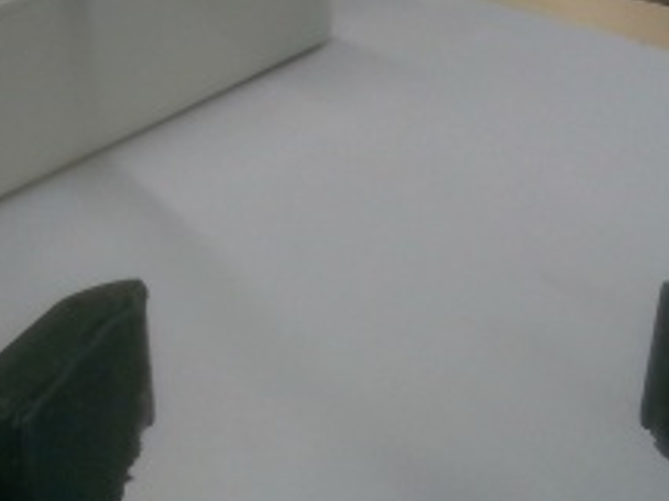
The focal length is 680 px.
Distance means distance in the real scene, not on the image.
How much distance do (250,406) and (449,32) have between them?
301 mm

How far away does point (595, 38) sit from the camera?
41.2cm

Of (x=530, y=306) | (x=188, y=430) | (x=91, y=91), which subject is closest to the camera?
(x=188, y=430)

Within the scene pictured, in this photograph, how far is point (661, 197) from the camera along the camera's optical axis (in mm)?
298

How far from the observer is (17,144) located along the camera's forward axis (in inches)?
13.91

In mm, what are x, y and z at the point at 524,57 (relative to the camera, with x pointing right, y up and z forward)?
(113, 115, 407)

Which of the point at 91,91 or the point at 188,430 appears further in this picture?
the point at 91,91

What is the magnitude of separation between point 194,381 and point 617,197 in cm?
19.9

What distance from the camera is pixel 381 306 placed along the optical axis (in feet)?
0.891

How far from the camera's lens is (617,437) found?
21.5cm

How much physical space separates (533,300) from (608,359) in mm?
37

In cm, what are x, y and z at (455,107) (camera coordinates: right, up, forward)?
(6.7, 7.9, 37.5)

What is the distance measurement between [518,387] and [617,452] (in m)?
0.038

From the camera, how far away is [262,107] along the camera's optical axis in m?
0.401

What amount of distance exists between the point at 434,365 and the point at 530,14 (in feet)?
0.979

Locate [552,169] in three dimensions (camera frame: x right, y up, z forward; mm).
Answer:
(104, 38, 324)

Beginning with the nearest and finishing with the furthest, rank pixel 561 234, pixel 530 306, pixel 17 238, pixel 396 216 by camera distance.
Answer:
pixel 530 306 < pixel 561 234 < pixel 396 216 < pixel 17 238

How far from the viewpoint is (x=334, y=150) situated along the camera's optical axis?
0.357m

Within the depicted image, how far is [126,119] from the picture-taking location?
0.384 m

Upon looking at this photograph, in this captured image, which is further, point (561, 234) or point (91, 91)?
point (91, 91)

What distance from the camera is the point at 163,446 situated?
9.26 inches

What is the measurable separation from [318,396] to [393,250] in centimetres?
8.0

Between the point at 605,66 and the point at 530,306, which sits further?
the point at 605,66
